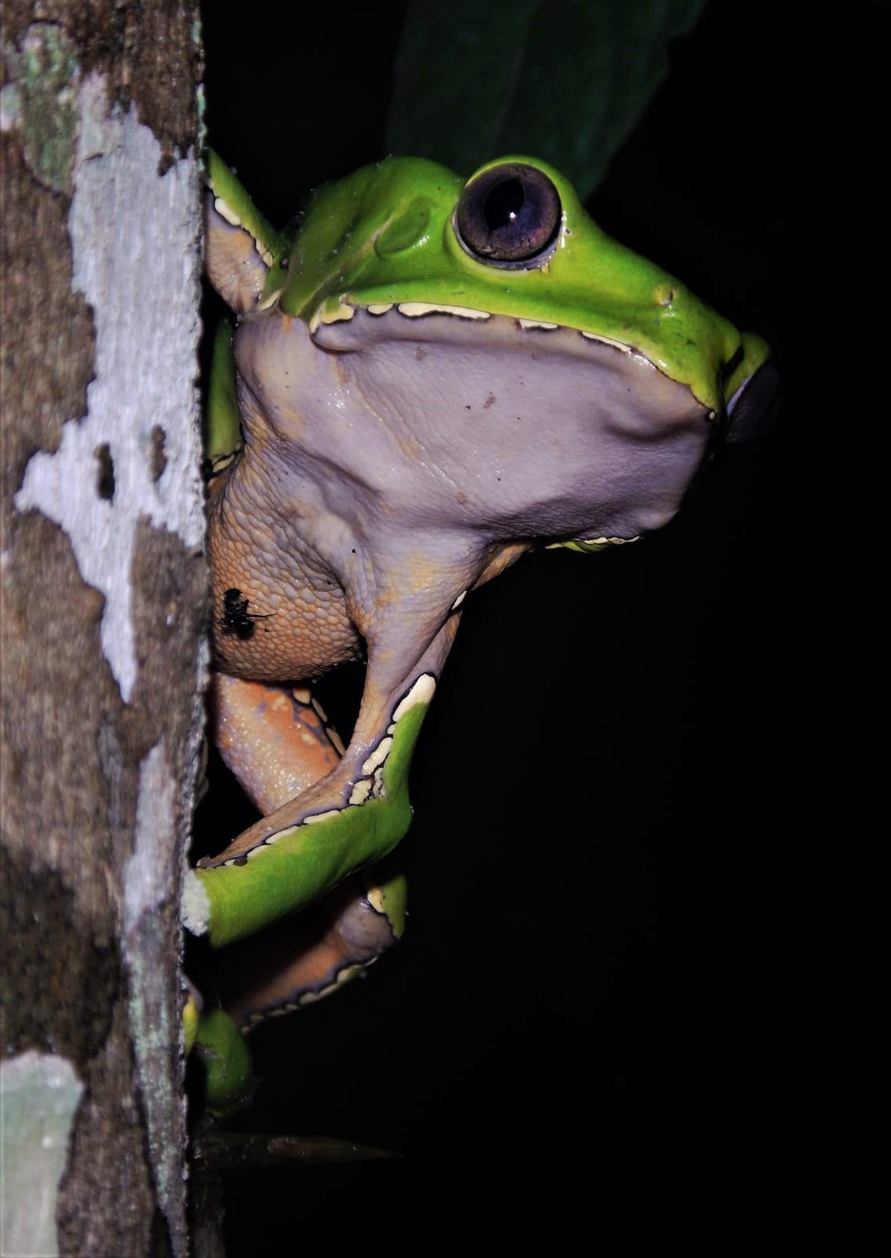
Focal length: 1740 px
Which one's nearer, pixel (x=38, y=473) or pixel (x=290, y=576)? pixel (x=38, y=473)
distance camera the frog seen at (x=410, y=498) 16.3 cm
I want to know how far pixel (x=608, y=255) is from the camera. 14.8 cm
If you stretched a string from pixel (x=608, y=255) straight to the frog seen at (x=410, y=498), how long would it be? 3.0 cm
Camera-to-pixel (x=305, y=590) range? 18.2 cm
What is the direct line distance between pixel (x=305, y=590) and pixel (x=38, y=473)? 6.5 cm
